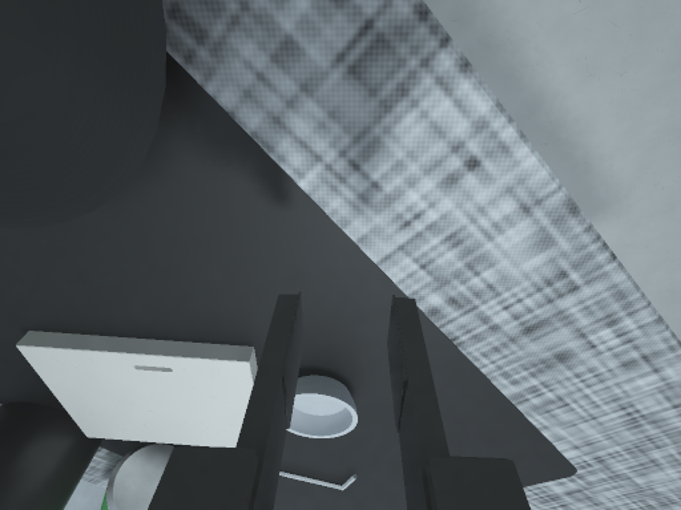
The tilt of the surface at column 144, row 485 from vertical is 0°.
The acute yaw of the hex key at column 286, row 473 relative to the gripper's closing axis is 22°.
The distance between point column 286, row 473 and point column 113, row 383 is 19 centimetres.
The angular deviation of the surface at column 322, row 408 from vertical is 89°.
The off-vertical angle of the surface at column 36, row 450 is 0°.
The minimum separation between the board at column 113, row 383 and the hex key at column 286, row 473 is 6 centimetres.
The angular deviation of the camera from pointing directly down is 38°.
